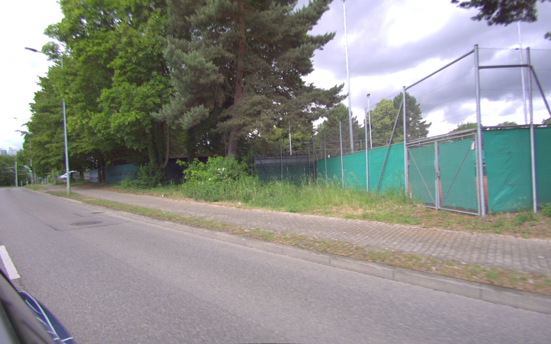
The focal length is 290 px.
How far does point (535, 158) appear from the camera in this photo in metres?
6.87

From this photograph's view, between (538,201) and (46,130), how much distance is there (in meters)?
36.9

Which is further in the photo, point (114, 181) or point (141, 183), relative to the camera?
point (114, 181)

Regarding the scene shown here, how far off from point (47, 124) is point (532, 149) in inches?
1409

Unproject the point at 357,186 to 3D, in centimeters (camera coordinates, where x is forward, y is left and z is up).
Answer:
(1400, -421, -74)

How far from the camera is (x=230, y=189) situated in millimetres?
12672

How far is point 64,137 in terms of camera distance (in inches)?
998

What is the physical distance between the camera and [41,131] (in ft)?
93.7

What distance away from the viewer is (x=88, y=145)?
21.3m

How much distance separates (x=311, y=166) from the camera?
2266 cm

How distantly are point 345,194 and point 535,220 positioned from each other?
6.46 metres

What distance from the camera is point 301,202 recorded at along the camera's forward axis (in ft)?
34.6

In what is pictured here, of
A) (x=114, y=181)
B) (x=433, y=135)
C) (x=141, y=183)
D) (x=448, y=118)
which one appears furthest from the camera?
(x=114, y=181)

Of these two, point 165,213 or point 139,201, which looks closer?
point 165,213

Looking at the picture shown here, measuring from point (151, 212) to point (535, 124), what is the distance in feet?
36.8

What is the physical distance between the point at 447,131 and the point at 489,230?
320cm

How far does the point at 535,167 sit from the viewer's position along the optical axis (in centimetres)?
692

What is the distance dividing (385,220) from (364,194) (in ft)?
17.2

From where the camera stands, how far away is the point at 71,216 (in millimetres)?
10919

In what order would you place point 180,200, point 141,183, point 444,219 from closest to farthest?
point 444,219
point 180,200
point 141,183

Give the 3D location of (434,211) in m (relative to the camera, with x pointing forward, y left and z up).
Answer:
(7.98, -4.54, -1.11)

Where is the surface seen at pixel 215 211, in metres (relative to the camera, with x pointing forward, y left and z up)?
(9.87, 1.90, -1.35)

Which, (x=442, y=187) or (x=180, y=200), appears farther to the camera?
(x=180, y=200)
